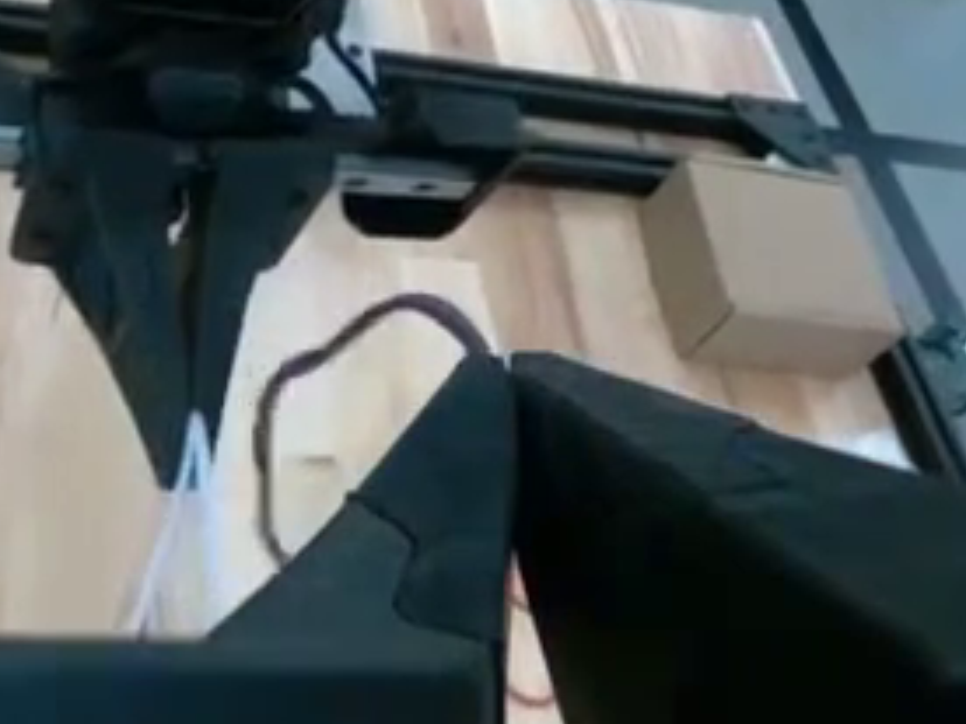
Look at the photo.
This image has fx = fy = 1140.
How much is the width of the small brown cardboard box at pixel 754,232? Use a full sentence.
The small brown cardboard box at pixel 754,232 is roughly 12.5 centimetres across.
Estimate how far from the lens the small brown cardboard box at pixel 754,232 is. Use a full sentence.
In camera coordinates, the small brown cardboard box at pixel 754,232 has a depth of 60.1 centimetres.
